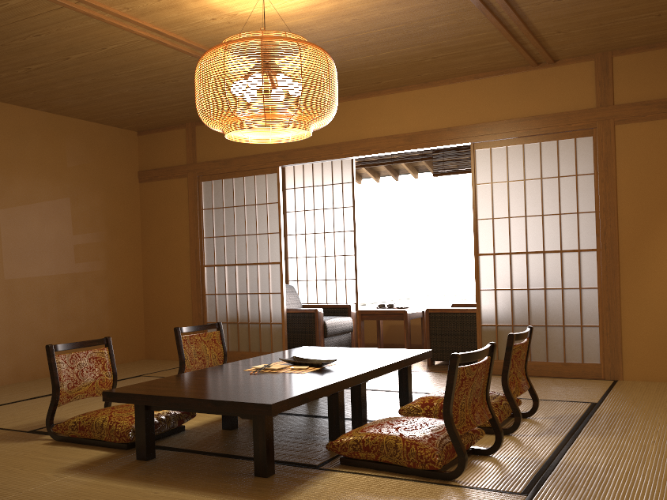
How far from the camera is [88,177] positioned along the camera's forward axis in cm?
700

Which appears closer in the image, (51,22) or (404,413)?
(404,413)

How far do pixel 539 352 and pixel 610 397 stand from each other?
11.6ft

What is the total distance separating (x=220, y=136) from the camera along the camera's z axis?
7.14 metres

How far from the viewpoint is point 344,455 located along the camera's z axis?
3.23m

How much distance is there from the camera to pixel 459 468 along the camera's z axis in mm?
2945

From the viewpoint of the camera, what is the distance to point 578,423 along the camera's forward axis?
397 centimetres

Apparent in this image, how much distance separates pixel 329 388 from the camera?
340 cm

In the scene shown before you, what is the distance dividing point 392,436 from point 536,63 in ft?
11.9

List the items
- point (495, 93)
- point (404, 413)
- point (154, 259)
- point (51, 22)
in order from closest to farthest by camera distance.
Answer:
point (404, 413), point (51, 22), point (495, 93), point (154, 259)

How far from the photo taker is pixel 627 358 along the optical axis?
5353 mm

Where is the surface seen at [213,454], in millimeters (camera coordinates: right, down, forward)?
(-609, 1041, 3514)

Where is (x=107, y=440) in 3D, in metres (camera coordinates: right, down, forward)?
(-1.21, 1.02, 3.67)

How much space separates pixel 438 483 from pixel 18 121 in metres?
5.18

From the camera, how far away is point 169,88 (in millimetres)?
5958

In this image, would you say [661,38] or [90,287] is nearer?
[661,38]

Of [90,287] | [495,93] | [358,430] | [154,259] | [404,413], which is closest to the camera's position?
[358,430]

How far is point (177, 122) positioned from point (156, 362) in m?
2.52

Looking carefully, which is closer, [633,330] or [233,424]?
[233,424]

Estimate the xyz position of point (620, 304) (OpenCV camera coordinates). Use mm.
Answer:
(2176, 415, 5378)

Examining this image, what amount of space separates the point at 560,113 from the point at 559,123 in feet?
0.26

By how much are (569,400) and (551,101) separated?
239 centimetres

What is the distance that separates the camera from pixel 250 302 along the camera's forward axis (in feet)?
32.6
